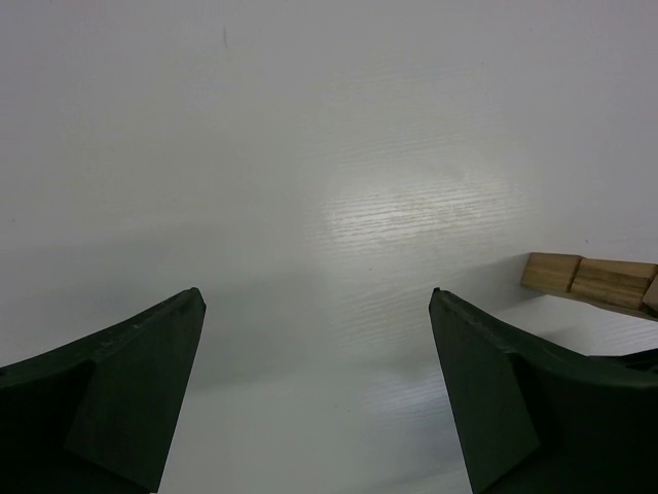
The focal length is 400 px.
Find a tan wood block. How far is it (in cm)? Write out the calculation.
Position in the image: (549, 273)
Endpoints: (543, 292), (556, 254)
Apparent span = sqrt((556 - 543)^2 + (292 - 254)^2) = 40 px
True span ≈ 3.2 cm
Distance from the camera = focal length * true span / apparent span = 400 * 3.2 / 40 = 32.0 cm
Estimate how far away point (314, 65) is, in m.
0.32
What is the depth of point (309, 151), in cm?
32.3
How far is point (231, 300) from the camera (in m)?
0.32
